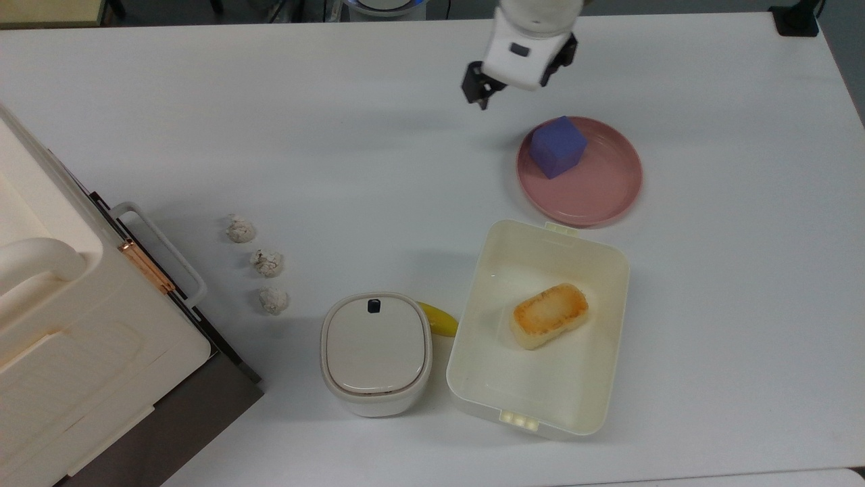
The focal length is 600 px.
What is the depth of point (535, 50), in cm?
63.8
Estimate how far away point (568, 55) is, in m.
0.777
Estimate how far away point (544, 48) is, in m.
0.638
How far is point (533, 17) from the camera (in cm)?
61.1
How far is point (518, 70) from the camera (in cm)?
64.1
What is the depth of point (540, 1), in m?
0.578
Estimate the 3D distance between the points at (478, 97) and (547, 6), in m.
0.232
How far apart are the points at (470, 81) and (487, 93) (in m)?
0.037
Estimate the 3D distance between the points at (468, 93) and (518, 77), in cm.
15.5
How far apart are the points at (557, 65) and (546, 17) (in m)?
0.207
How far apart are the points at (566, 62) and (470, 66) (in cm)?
14.1
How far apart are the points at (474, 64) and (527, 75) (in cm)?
12.2
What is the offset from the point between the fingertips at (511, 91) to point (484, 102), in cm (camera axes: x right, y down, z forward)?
-4.0, 2.2, -2.7
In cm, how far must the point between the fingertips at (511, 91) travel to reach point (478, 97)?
6.7
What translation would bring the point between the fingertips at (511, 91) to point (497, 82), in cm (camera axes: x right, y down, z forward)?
-2.7, 0.4, -6.5
